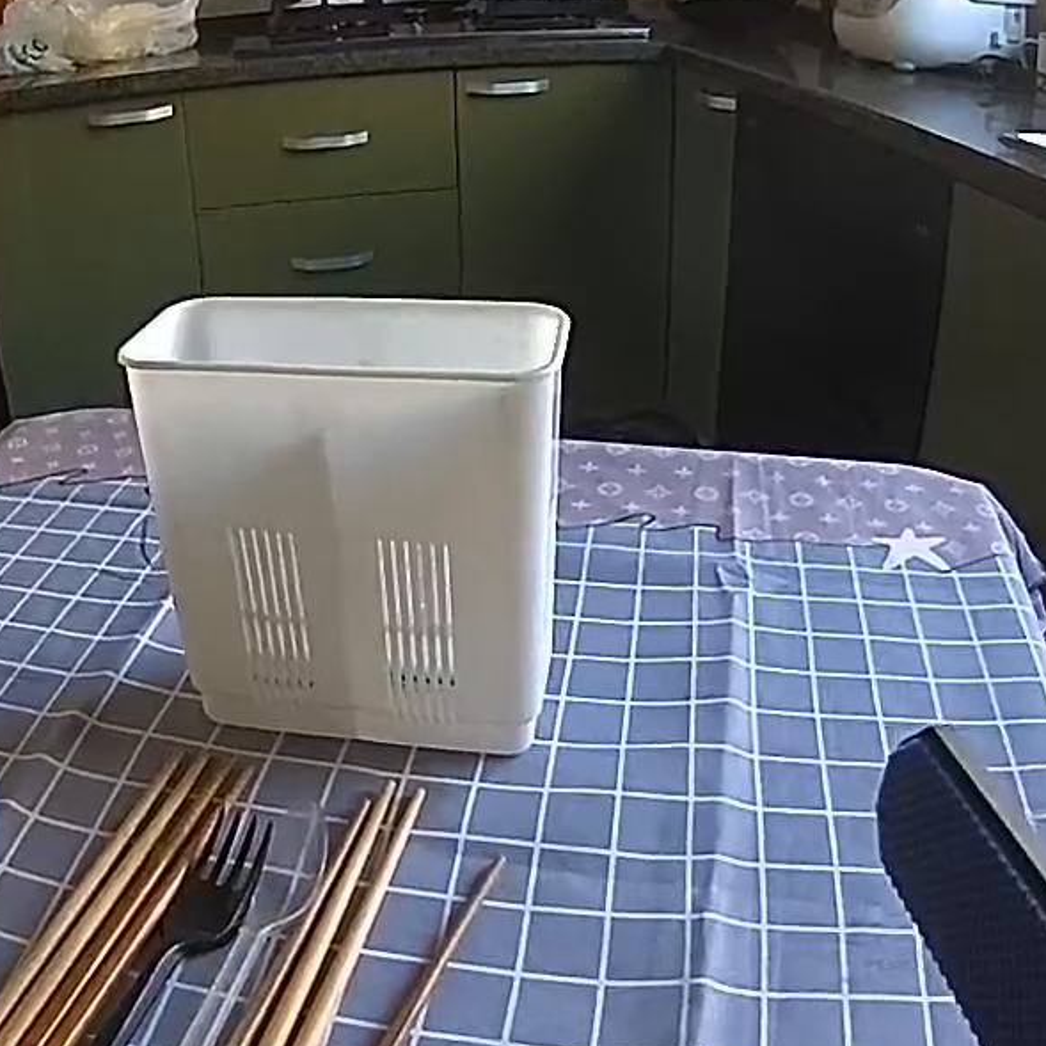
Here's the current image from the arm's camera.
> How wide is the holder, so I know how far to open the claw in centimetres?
13.6 cm
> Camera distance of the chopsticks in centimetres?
30.0 cm
